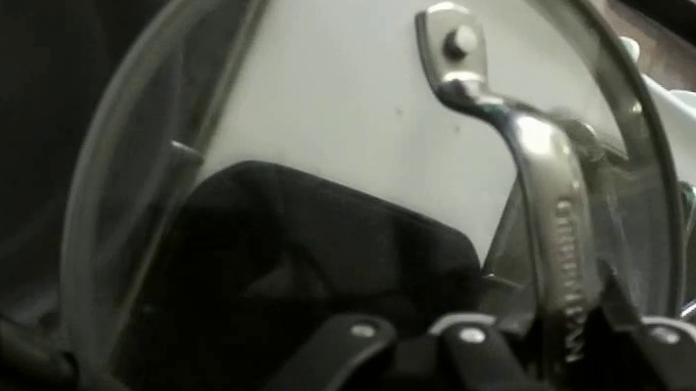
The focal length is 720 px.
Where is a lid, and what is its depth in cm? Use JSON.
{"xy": [327, 203], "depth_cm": 35.1}
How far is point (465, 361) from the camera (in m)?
0.117
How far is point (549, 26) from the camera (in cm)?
18.5
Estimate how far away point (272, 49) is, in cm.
33.5
